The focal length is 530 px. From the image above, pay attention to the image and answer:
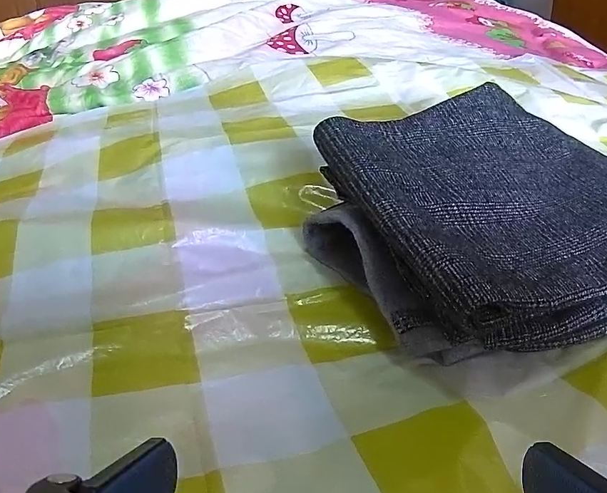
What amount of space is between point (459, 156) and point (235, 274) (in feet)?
0.520

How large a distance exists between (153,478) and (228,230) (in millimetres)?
226

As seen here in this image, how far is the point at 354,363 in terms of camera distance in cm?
25.4

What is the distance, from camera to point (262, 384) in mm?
243

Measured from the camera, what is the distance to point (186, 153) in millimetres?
416

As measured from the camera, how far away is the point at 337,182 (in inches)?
12.21

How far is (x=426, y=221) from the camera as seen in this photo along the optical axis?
10.19 inches

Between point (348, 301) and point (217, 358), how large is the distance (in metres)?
0.079

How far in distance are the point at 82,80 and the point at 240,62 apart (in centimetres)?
19.7

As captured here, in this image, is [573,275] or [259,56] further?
[259,56]

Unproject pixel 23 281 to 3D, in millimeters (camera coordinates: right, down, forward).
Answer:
(-172, 16, 295)

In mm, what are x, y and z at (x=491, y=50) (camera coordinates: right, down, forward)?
(255, -285, 684)

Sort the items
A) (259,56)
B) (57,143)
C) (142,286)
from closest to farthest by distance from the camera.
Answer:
(142,286) < (57,143) < (259,56)

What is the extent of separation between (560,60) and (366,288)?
644 mm

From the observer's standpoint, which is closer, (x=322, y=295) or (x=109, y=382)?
(x=109, y=382)

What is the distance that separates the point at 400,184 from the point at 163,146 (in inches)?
8.85

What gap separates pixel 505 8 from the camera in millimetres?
982

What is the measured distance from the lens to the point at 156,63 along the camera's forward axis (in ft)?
2.074

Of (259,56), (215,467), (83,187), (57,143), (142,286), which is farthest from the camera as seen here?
(259,56)

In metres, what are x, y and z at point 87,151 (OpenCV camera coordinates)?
(-0.193, -0.089, 0.444)

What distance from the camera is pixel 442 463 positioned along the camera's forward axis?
7.37 inches

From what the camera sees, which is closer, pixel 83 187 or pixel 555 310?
pixel 555 310

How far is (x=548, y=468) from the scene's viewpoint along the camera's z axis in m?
0.109
